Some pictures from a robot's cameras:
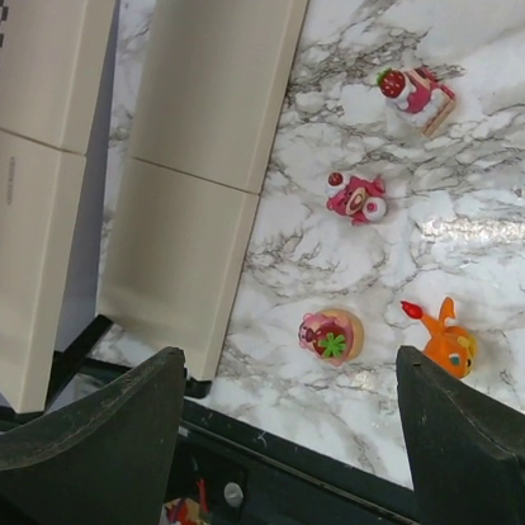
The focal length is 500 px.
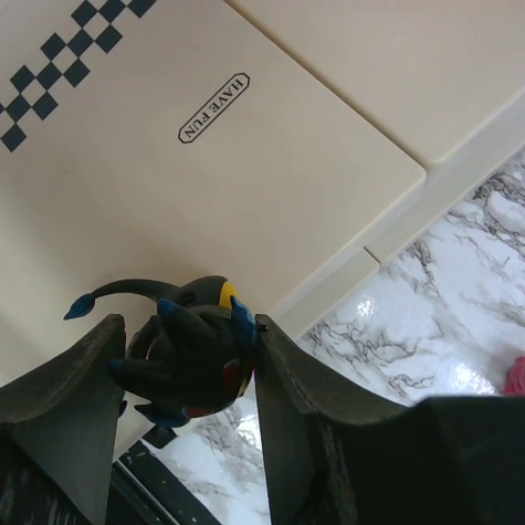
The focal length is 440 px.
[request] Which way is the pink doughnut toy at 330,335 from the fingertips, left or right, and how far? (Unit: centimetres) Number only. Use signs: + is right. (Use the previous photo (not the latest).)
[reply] 2.7
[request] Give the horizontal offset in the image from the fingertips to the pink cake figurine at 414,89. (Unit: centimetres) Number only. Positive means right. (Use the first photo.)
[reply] 9.3
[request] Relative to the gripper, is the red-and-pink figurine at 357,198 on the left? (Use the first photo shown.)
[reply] no
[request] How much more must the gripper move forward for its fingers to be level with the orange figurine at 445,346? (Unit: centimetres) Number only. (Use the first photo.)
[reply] 13.3
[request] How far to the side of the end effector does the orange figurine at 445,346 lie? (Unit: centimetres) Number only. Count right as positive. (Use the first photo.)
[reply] 11.3
